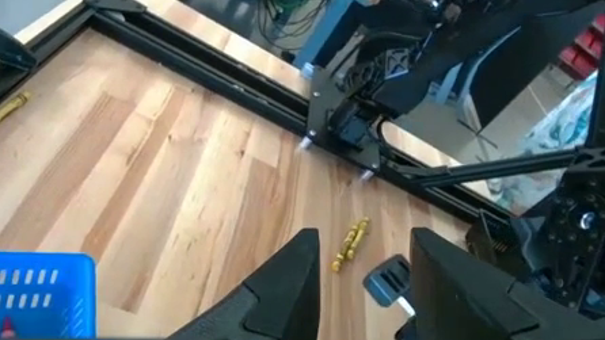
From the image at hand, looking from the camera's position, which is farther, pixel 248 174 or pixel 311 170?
pixel 311 170

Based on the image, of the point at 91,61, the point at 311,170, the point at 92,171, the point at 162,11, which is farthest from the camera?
the point at 162,11

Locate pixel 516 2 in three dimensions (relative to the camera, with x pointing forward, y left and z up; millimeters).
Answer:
(415, -208, 164)

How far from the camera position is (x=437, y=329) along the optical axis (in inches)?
3.32

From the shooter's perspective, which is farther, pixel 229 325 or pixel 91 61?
pixel 91 61

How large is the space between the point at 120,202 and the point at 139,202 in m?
0.02

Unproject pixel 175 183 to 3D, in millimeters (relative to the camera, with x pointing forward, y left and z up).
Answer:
(465, 131, -14)

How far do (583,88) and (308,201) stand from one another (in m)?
3.14

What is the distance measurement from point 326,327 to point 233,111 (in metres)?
0.31

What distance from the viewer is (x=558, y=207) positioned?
0.990 ft

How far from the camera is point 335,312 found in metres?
0.46

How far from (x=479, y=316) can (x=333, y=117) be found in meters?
0.59

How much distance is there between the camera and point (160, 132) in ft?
1.65

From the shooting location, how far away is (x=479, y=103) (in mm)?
3655

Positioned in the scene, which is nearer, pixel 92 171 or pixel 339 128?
pixel 92 171

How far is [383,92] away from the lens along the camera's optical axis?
57.1 centimetres

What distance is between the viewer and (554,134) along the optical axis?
2.97m

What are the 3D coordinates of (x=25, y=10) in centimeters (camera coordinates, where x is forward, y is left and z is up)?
(186.0, 113.3, 65.5)

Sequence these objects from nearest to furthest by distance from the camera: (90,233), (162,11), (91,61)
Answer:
(90,233)
(91,61)
(162,11)

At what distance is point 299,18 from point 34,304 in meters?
2.83

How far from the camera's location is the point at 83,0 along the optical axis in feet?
1.82

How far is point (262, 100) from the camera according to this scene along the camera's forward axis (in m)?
0.62

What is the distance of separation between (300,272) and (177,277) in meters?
0.34
